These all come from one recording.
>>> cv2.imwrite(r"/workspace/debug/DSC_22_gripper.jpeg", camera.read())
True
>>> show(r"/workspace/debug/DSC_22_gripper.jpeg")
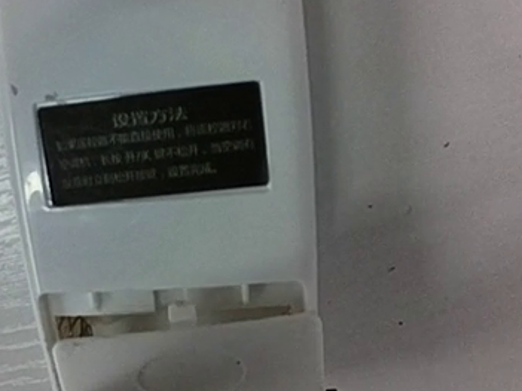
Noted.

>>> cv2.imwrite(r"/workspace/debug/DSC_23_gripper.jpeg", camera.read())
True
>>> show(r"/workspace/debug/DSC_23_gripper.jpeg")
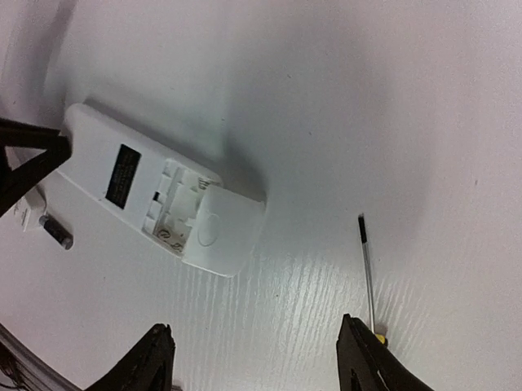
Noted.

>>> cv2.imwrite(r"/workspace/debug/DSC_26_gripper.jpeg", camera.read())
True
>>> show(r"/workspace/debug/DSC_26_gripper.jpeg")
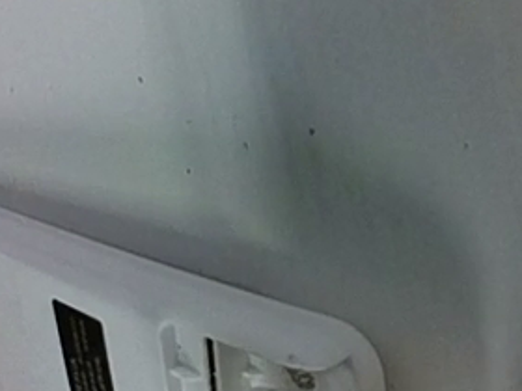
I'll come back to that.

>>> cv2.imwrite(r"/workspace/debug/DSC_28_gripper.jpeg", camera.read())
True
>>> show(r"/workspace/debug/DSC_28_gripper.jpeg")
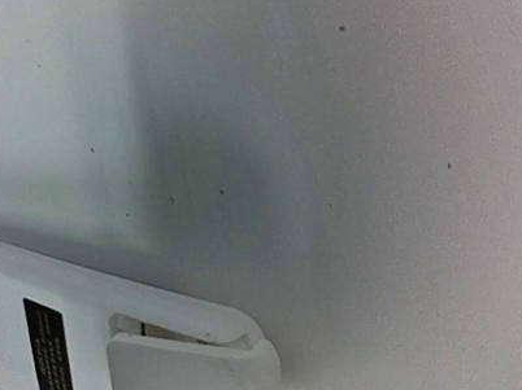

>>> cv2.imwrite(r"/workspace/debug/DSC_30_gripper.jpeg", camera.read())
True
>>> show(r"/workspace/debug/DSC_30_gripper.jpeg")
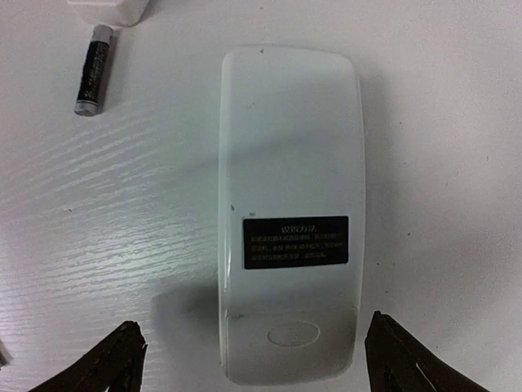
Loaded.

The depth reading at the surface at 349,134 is ten centimetres.
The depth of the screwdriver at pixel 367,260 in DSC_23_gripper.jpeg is fifteen centimetres.
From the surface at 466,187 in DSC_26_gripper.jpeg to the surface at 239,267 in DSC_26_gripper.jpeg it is five centimetres.
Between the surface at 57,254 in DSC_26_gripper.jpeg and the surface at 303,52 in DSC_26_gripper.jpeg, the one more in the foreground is the surface at 303,52 in DSC_26_gripper.jpeg.
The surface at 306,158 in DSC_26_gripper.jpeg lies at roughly ten centimetres from the camera.
